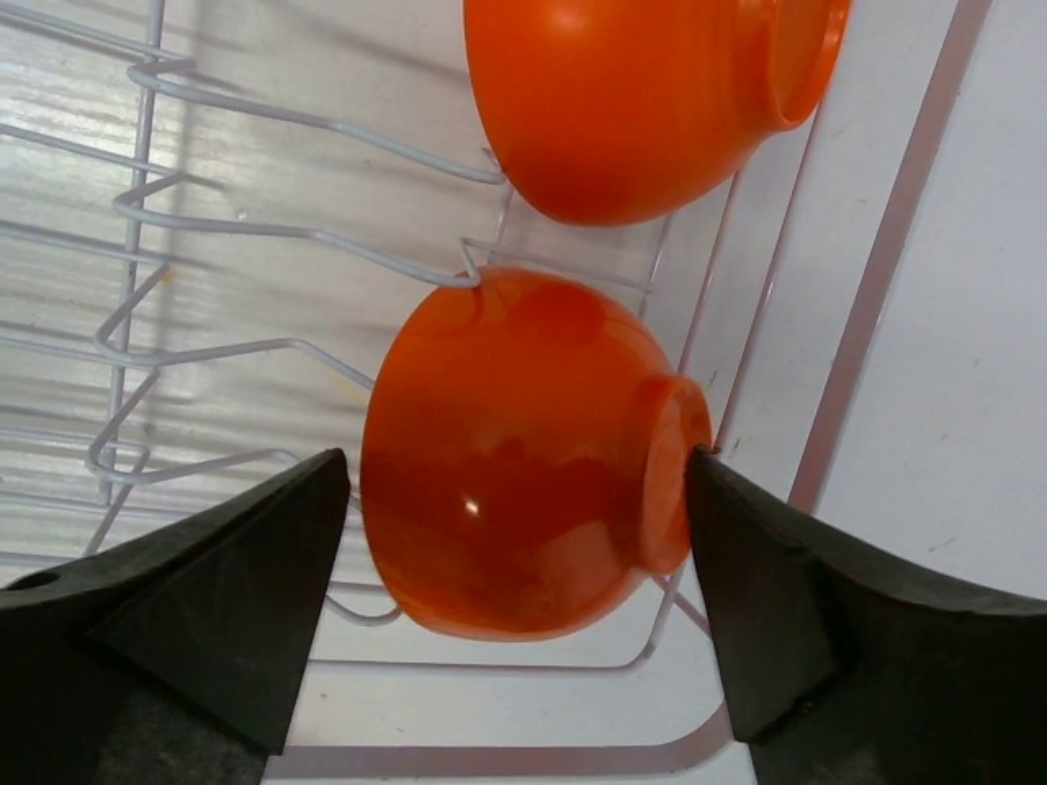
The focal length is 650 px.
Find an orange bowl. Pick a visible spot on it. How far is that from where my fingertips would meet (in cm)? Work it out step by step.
Where the fingertips would meet: at (513, 469), depth ≈ 14.9 cm
Orange bowl: at (532, 429), depth ≈ 14.6 cm
Forward = object depth − fingertip depth = 14.6 − 14.9 = -0.3 cm
Right of the fingertips ≈ 0.4 cm
Down from the fingertips ≈ -0.9 cm
Straight-line distance = √(forward² + right² + down²) = √((-0.3)² + 0.4² + (-0.9)²) = 1.0 cm
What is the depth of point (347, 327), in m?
0.23
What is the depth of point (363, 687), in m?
0.28
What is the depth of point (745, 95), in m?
0.14
